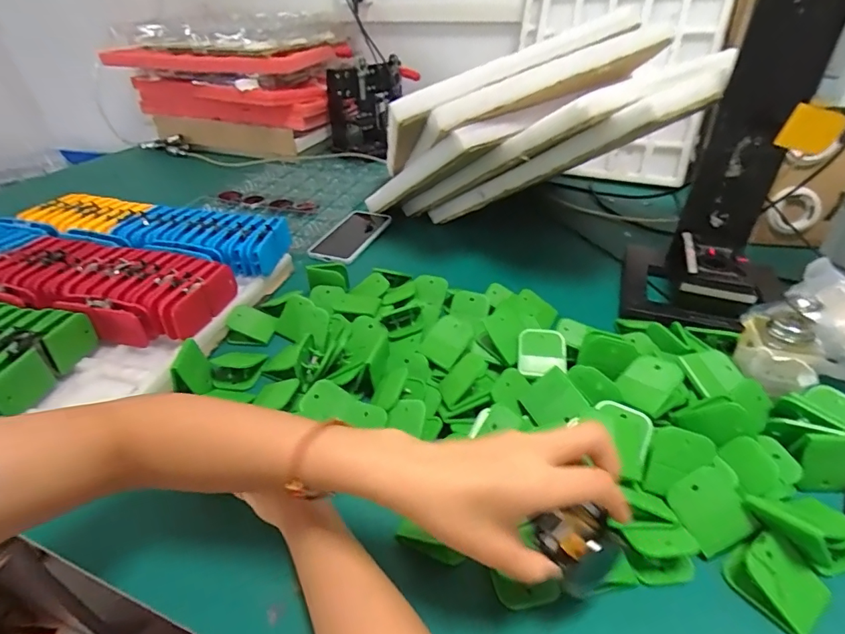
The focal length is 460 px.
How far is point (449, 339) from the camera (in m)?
0.49
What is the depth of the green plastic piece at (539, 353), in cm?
47.1
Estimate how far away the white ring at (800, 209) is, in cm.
72.5
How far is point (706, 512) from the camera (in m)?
0.35
